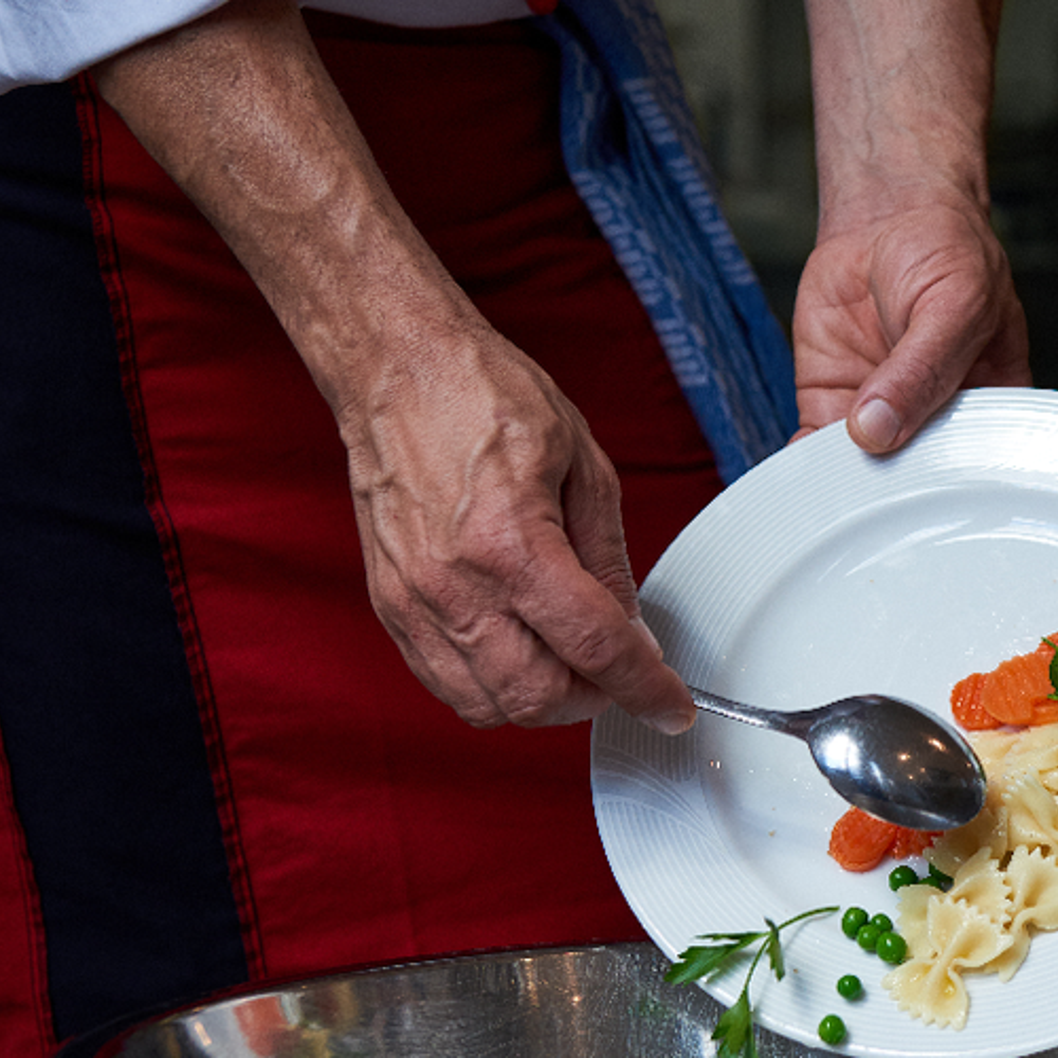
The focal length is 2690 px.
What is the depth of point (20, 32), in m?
0.865
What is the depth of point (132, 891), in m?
1.023
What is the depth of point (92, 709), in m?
1.020
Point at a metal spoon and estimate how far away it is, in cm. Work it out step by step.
Location: (879, 756)
Endpoints: (688, 688), (984, 798)
Size in the image = √((984 − 688)² + (798 − 688)²) = 316 px
Real size ≈ 10.3 cm
Depth = focal length × real size ÷ size in the image = 2690 × 10.3 ÷ 316 = 87.7 cm
